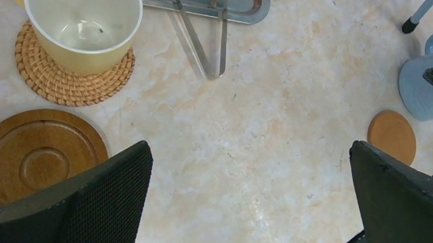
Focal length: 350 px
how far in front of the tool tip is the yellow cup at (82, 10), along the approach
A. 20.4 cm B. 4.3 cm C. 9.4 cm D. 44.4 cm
A.
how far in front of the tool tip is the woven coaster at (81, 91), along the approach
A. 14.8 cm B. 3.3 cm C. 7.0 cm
A.
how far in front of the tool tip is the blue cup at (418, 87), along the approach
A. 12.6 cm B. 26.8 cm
B.
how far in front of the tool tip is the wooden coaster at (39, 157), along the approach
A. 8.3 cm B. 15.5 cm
A.
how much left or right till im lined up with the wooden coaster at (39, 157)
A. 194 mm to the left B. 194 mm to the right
A.
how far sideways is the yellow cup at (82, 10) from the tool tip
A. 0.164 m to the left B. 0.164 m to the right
A.
